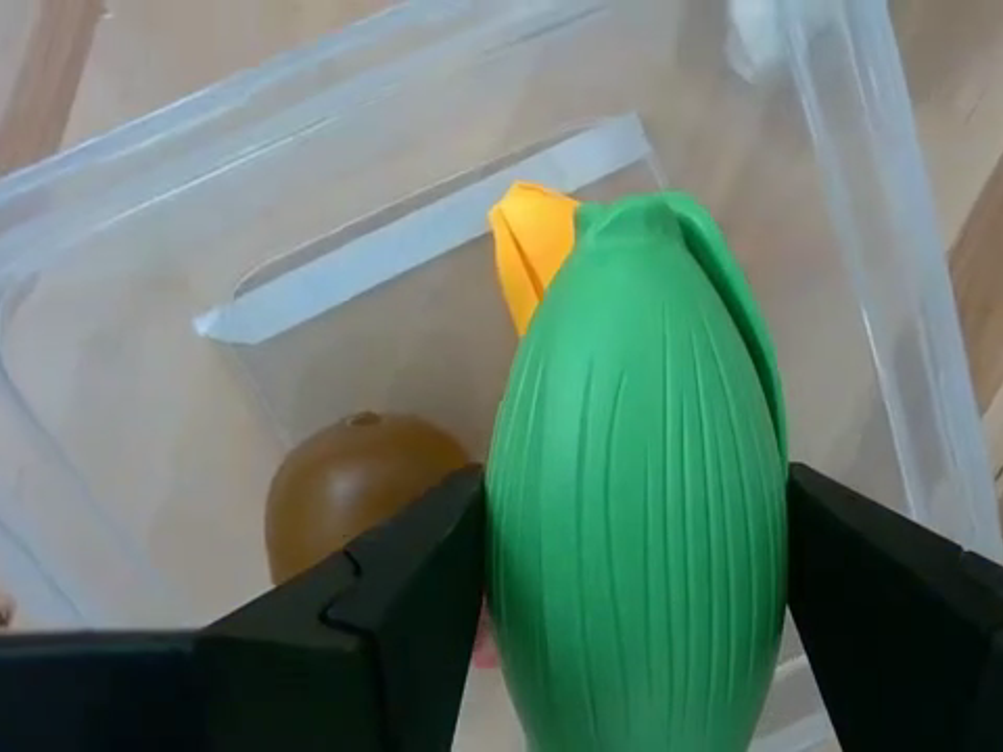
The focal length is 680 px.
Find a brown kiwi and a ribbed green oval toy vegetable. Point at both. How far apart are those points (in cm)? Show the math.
Brown kiwi: at (375, 458), depth ≈ 14.4 cm
Ribbed green oval toy vegetable: at (640, 445), depth ≈ 8.8 cm
Offset in the image plane ≈ 5.2 cm
Depth offset = 14.4 − 8.8 = 5.6 cm
Straight-line distance = √(offset in the image plane² + depth offset²) = √(5.2² + 5.6²) = 7.6 cm
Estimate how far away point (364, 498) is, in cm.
14.1
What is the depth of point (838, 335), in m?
0.207
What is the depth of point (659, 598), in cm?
8.6
